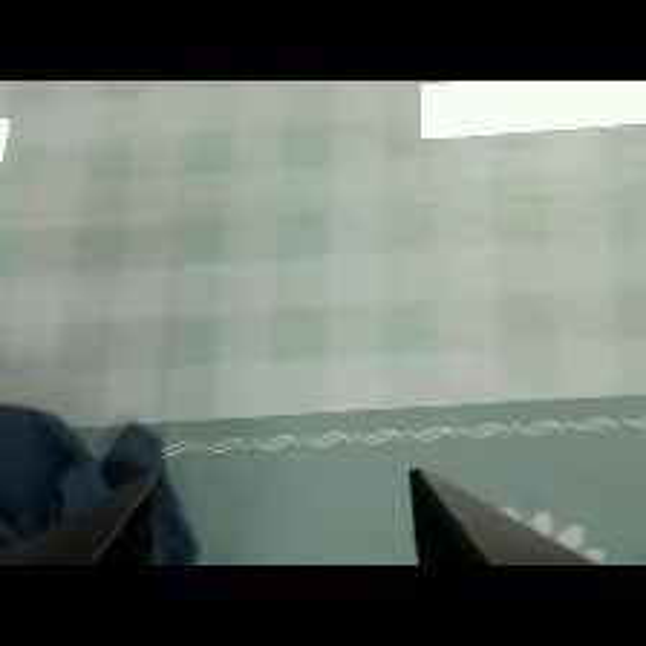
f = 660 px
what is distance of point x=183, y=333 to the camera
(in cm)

That's 49.3cm.

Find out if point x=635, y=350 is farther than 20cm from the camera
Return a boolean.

true

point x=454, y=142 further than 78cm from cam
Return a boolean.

false

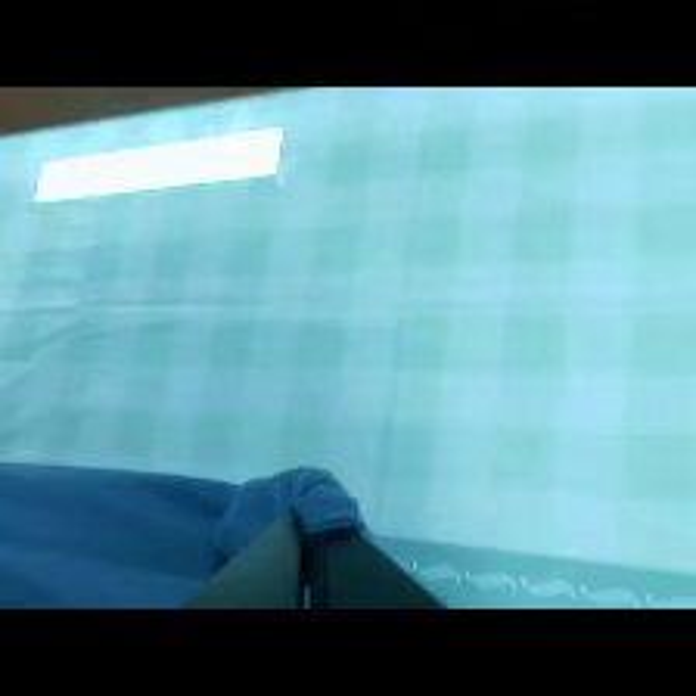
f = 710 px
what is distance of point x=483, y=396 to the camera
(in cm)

That's 48.3cm.

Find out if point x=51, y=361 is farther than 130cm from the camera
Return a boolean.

false

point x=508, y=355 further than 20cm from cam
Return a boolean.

true

